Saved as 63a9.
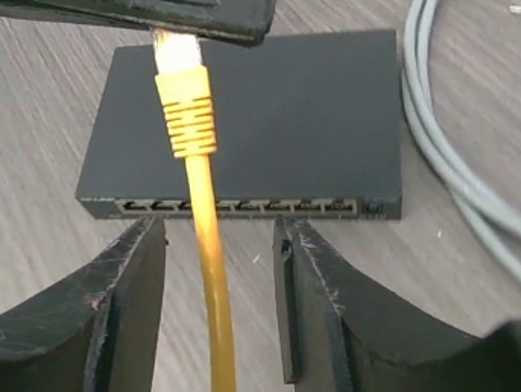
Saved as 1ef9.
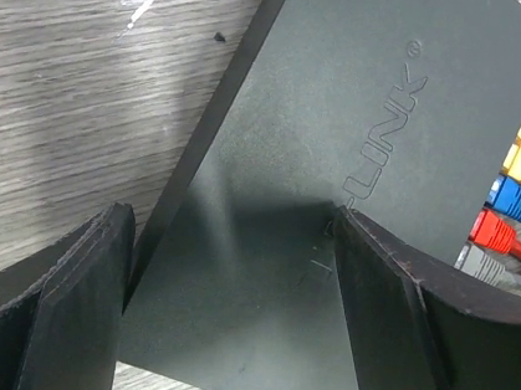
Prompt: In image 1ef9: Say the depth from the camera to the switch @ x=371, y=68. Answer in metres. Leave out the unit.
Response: 0.148

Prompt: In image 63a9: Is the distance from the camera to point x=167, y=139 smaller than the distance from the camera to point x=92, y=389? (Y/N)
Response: N

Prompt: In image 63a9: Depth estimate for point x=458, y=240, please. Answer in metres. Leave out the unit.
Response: 0.274

